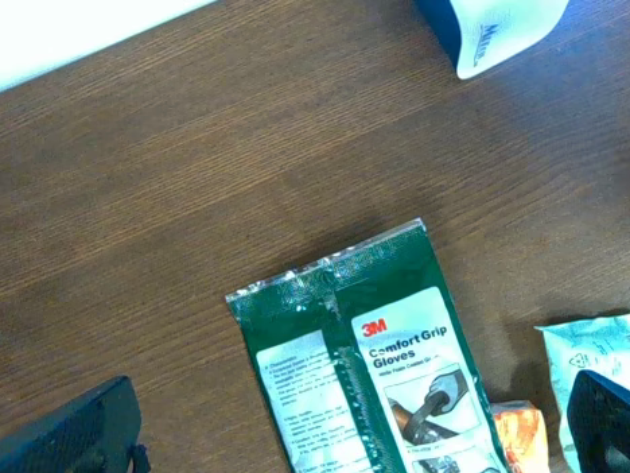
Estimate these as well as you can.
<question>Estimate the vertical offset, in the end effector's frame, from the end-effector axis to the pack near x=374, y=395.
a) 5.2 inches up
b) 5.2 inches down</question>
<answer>b</answer>
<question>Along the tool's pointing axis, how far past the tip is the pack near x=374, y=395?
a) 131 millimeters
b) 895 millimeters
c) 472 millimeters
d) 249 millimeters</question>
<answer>a</answer>
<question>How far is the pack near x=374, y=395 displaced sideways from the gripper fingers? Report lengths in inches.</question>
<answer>0.5 inches right</answer>
